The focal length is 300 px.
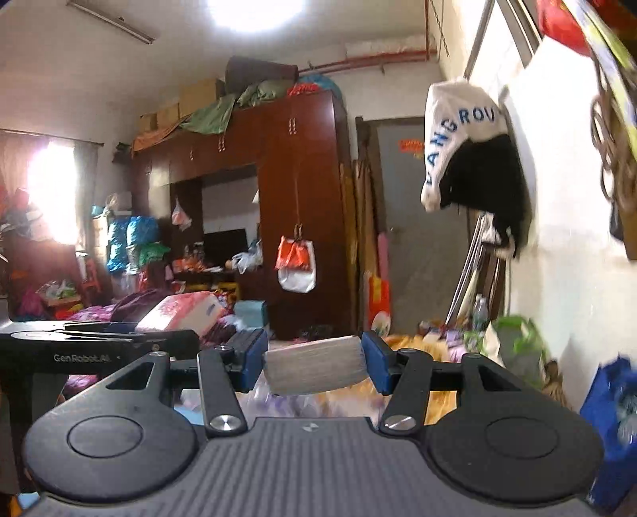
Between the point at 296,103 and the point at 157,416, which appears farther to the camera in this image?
the point at 296,103

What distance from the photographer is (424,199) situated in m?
1.169

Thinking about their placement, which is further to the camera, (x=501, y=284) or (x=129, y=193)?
(x=129, y=193)

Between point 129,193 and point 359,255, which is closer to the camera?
point 359,255

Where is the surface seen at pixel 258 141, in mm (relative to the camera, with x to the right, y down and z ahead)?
(-532, -1191, 2641)

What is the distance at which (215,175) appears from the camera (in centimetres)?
300.0

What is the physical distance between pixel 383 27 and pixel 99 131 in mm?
3818

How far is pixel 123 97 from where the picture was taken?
116.86 inches

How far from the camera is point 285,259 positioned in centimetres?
259.0

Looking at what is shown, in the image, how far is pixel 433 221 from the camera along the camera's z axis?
2557mm

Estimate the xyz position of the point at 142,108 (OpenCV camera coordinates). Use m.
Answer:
(-2.489, -2.279, 3.326)

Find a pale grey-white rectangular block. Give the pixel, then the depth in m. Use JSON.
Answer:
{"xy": [315, 370], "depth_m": 0.117}

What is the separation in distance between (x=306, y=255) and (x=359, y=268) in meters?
0.533

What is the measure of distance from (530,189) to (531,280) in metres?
0.387

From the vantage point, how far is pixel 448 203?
1.139m

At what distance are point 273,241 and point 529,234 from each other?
2.111m

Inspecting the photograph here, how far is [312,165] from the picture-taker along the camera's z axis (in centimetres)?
250.7

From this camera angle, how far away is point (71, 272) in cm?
244.0
